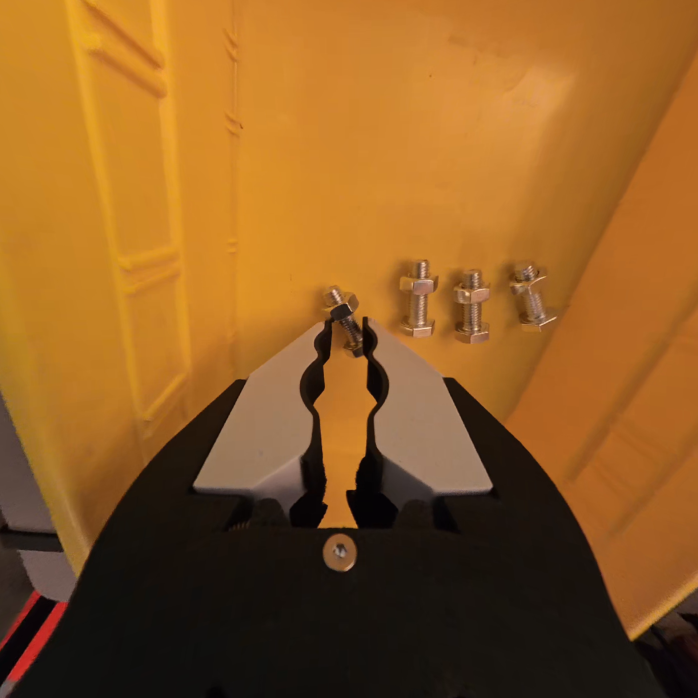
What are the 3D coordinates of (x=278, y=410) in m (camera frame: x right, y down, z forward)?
(-0.020, 0.018, 0.084)

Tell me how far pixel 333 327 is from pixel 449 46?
0.125m

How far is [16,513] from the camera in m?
0.204

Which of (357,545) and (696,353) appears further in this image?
(696,353)

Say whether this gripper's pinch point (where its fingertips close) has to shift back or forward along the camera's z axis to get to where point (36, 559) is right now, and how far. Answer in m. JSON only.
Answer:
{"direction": "forward", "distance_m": 0.076}

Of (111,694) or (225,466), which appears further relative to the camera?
(225,466)

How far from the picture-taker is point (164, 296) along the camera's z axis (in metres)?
0.091

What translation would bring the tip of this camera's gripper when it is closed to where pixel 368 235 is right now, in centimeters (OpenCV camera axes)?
(1.0, -4.1, -1.0)

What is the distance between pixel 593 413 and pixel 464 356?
0.223ft

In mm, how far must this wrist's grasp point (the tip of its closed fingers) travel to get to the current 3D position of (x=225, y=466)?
98

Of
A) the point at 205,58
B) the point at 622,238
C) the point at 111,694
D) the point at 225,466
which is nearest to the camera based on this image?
the point at 111,694

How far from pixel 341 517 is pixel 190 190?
0.236 m

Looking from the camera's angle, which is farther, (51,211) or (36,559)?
(36,559)

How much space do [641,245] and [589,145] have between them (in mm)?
52

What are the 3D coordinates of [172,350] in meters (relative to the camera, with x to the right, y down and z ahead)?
(-0.060, 0.001, 0.100)

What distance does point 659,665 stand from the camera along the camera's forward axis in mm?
1295

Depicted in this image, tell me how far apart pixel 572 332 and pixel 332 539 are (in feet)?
0.574

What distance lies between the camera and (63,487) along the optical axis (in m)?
0.066

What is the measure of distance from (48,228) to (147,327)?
0.036 meters

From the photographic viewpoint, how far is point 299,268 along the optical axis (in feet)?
0.482

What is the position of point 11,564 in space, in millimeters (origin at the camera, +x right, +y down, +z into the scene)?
(-1456, 929, 1263)

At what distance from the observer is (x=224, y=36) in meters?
0.100

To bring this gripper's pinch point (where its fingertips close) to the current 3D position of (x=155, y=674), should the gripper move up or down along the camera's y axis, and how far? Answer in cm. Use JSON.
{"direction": "down", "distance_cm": 5.7}

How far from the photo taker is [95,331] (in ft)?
0.220

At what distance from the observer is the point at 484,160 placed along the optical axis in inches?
5.22

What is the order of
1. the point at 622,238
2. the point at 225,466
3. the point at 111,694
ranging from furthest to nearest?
the point at 622,238
the point at 225,466
the point at 111,694

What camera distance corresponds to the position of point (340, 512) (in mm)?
230
